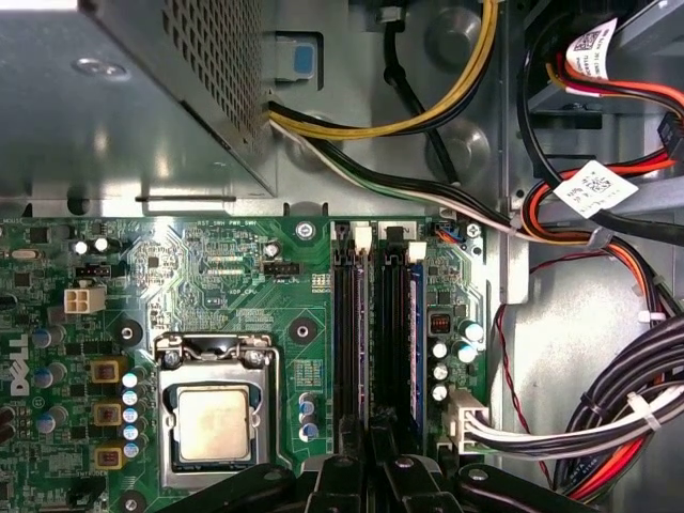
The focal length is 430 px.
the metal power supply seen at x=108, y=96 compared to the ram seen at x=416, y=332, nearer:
metal power supply
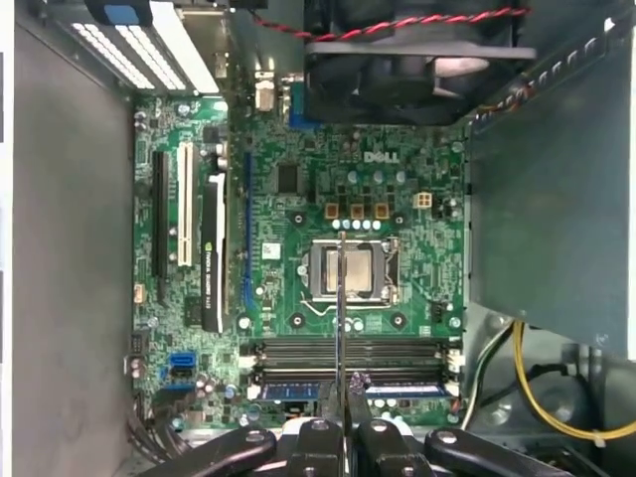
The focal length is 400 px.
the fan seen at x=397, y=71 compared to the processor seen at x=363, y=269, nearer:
fan
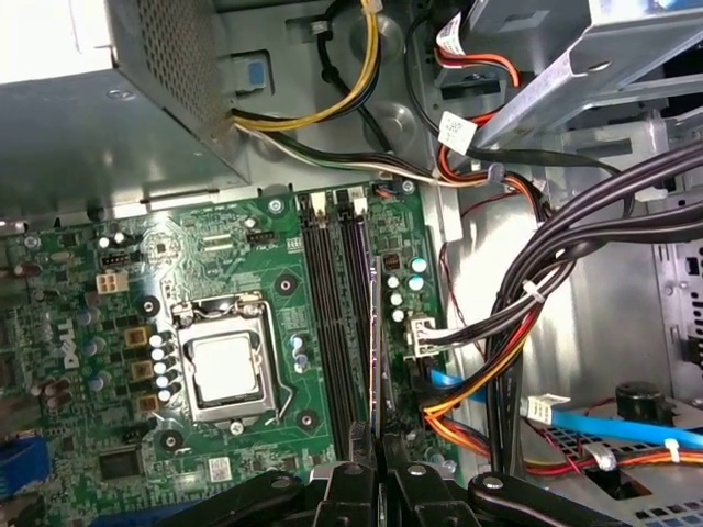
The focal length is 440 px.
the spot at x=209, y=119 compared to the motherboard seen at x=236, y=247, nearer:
spot at x=209, y=119
